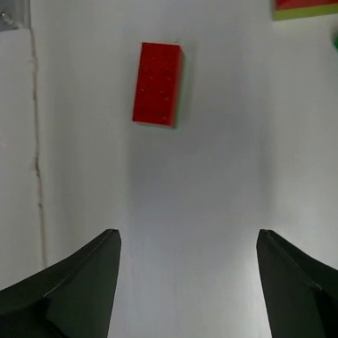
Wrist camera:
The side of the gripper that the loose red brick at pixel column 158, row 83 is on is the left.
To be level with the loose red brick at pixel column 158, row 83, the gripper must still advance 16 centimetres.
